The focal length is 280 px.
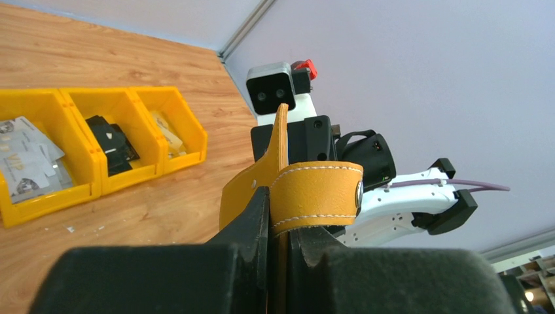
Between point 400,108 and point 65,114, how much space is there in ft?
2.584

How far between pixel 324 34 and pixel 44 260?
2.864ft

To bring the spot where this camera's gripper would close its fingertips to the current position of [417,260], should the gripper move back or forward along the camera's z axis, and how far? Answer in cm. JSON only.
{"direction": "back", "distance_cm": 11.6}

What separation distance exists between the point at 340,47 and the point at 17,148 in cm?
81.0

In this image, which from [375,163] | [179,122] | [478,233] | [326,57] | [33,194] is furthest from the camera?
[326,57]

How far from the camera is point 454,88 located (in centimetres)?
74.4

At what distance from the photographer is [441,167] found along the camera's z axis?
48.0 cm

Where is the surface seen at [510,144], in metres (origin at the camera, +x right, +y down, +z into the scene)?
(0.575, -0.038, 0.703)

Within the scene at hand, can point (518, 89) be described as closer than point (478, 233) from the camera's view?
Yes

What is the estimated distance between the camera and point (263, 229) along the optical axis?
0.093 meters

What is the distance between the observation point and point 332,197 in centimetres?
9.9

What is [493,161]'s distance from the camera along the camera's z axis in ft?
2.387

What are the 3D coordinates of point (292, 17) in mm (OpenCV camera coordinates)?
(33, -477, 941)

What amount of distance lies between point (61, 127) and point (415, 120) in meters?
0.820

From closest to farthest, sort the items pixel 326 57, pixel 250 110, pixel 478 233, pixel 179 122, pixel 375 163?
pixel 375 163, pixel 179 122, pixel 478 233, pixel 326 57, pixel 250 110

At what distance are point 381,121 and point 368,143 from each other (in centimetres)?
58.2

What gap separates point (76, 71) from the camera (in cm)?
57.8

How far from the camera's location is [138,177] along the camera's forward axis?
0.514 meters

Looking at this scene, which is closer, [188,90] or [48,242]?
[48,242]

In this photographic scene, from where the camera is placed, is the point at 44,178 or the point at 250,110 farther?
the point at 250,110

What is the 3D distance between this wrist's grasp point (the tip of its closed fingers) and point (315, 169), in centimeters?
5.2

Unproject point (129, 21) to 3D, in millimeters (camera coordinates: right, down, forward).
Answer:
(-405, -367, 742)

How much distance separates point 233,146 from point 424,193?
53.3cm

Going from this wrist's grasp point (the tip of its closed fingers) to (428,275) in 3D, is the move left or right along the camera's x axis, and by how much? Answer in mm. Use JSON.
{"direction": "right", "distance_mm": 18}

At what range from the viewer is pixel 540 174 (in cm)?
68.3

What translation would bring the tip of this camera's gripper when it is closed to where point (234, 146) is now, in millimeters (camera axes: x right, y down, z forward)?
(-137, -56, 668)

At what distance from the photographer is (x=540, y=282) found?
15.527 ft
